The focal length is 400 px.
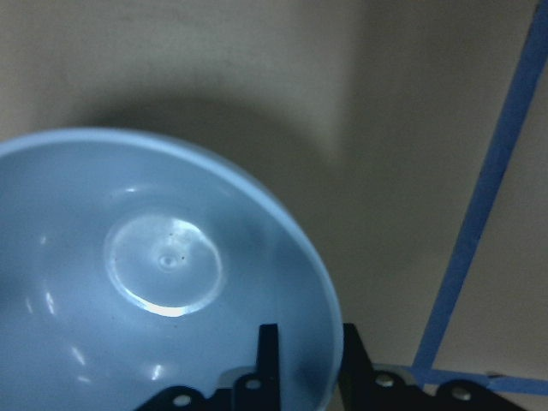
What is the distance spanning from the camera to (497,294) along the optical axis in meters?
0.181

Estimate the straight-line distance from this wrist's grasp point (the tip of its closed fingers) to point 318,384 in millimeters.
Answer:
22

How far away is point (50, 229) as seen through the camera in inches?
5.86

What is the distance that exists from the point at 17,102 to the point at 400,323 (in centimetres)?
18.5

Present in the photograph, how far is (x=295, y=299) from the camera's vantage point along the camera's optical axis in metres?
0.149

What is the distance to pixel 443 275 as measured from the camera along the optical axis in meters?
0.177

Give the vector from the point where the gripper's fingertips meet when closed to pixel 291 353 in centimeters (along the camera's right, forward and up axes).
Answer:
(-0.7, -0.7, 0.1)

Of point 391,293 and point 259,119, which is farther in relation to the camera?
point 391,293

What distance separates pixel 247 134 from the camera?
0.497 feet

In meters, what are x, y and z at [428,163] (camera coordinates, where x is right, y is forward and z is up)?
(0.060, 0.157, 0.016)

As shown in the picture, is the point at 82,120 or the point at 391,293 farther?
the point at 391,293

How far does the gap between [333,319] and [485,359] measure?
114 millimetres

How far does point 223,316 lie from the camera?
0.176 metres

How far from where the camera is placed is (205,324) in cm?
17.8

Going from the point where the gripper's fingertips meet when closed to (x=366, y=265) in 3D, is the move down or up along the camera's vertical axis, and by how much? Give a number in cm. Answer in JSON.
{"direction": "up", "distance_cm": 3.2}

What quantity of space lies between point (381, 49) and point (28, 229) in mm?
142

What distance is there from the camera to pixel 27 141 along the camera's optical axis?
107mm

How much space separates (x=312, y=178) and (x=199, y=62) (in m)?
0.060

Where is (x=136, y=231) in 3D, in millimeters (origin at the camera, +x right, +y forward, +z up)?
(-59, 165, -11)

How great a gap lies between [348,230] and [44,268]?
12.3 cm

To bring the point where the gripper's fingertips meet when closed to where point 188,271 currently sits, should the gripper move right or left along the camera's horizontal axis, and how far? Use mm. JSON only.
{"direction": "left", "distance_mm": 51}

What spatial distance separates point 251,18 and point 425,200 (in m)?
0.098

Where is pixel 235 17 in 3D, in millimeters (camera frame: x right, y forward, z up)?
(-14, 135, 64)

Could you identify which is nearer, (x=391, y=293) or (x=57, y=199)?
(x=57, y=199)

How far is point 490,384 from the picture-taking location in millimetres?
203
